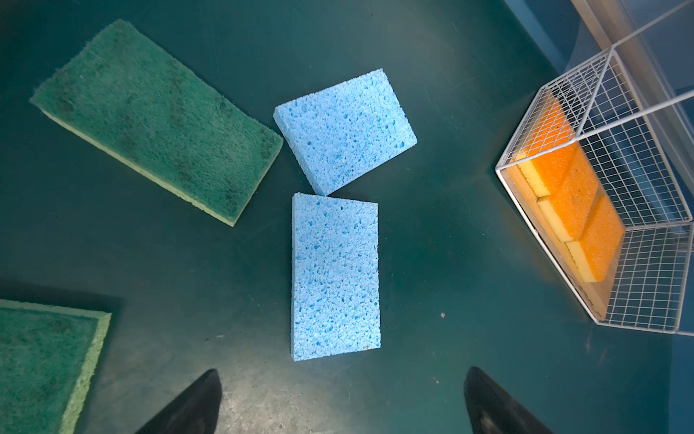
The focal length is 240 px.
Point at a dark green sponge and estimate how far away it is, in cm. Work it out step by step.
Position in the image: (157, 119)
Edges: (128, 166), (189, 69)
Span in pixels = √((189 − 128)² + (166 − 69)²) = 115 px
Actual span ≈ 7.8 cm
Distance from the camera = focal length × actual span / span in pixels = 240 × 7.8 / 115 = 16.3 cm
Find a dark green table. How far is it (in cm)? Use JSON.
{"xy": [469, 262], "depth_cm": 27.6}
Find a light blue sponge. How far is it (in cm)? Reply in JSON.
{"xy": [335, 276], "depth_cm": 19.6}
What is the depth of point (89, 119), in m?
0.140
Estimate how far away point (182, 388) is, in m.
0.160
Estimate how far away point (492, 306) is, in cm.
28.4
